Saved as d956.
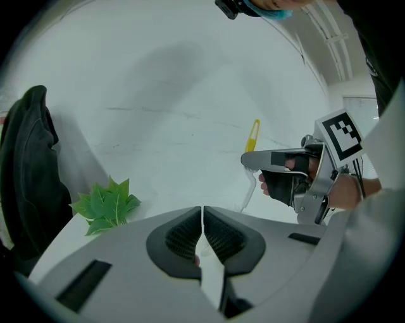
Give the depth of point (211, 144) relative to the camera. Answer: 36.8cm
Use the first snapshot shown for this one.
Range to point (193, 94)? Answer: 30.6cm
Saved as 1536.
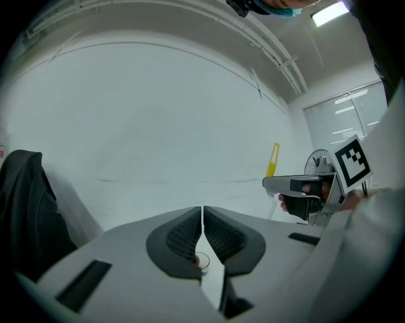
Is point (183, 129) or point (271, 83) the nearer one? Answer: point (183, 129)
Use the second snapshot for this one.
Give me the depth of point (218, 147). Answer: 60.0cm
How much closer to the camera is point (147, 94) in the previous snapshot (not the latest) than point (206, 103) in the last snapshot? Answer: 33.2cm
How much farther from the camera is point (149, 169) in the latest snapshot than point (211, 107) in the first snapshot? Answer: 8.8cm
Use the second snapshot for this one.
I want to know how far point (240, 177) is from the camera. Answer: 65.4cm
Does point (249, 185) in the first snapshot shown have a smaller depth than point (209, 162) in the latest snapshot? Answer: yes
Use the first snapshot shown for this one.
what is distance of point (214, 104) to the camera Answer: 33.3cm
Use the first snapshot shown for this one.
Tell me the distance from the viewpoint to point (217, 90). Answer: 32.0cm
